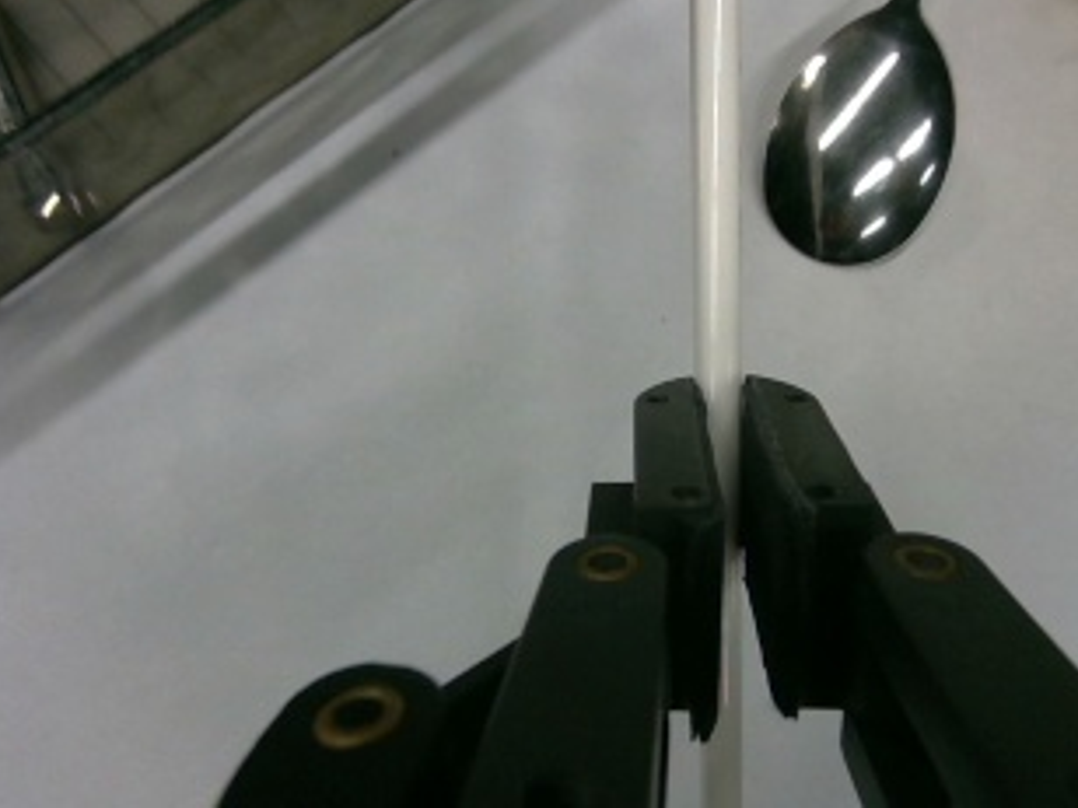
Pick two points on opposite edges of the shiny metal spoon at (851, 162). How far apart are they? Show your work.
Real size ≈ 5.3 cm
Endpoints: (806, 253), (922, 22)
Size in pixels = √((922 - 806)² + (253 - 22)²) = 258 px
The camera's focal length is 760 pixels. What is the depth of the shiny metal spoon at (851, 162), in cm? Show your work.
Depth = focal length × real size / size in pixels = 760 × 5.3 / 258 = 15.6 cm
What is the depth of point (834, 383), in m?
0.158
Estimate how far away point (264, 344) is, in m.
0.147
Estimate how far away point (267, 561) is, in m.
0.143
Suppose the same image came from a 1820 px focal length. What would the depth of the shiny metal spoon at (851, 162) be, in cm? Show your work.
Depth = focal length × real size / size in pixels = 1820 × 5.3 / 258 = 37.4 cm
